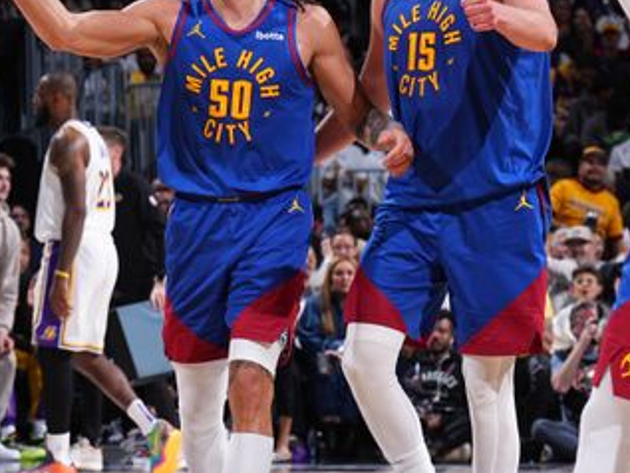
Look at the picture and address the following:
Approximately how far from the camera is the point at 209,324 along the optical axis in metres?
13.6

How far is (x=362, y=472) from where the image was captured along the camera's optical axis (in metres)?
25.9

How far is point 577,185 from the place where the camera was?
1228 inches

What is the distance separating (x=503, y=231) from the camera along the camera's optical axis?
13.4 m

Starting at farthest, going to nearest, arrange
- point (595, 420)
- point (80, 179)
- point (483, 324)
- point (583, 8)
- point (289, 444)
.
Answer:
point (583, 8), point (289, 444), point (80, 179), point (483, 324), point (595, 420)

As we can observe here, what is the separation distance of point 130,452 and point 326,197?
4315 mm

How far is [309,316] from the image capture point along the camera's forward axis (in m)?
29.7

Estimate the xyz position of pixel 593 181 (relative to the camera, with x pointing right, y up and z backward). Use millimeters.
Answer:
(1865, 366, -31085)

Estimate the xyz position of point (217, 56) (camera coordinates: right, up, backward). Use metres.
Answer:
(-0.29, 0.53, -13.60)

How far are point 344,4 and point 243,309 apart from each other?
89.0 ft

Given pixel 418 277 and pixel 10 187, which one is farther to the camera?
pixel 10 187

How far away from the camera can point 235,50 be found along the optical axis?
44.6ft

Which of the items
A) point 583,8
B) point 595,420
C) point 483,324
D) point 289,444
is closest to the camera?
point 595,420

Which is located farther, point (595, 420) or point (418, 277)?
point (418, 277)

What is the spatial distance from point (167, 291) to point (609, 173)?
18344 millimetres

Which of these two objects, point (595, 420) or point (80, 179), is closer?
point (595, 420)

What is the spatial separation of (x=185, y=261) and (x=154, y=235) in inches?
535

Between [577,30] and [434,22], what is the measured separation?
932 inches

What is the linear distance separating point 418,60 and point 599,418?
3.18 m

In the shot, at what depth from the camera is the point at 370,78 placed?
13984mm

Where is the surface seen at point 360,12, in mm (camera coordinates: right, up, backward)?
(404, 1978, -40995)

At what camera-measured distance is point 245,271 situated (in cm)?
1339

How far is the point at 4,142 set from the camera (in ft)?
112
